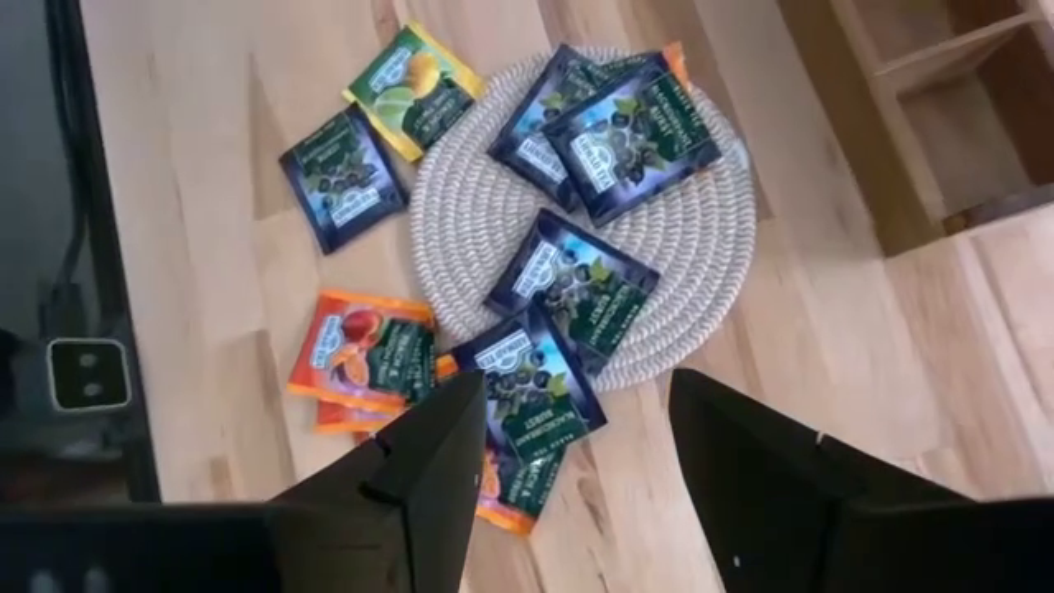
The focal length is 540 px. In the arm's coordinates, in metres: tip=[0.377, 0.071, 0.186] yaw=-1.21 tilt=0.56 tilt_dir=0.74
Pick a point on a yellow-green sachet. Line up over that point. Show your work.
Yellow-green sachet: pixel (399, 74)
Spot straight below the gripper: (633, 383)
Gap right in the picture ~ -0.138 m
Gap up in the picture ~ 0.189 m
Picture right, in the arm's axes = (cos(yaw), sin(yaw)) = (cos(-1.21), sin(-1.21)) = (0.353, -0.936)
Picture up, in the arm's axes = (-sin(yaw), cos(yaw)) = (0.936, 0.353)
Move = gap right * picture right + gap up * picture up = -0.138 * (0.353, -0.936) + 0.189 * (0.936, 0.353) = (0.128, 0.196) m
Target = tip + move = (0.377, 0.071) + (0.128, 0.196) = (0.505, 0.267) m
Length of the move = sqrt(0.128**2 + 0.196**2) = 0.234 m
Lined up already (within 0.02 m)? 0.234 >= 0.02, so no
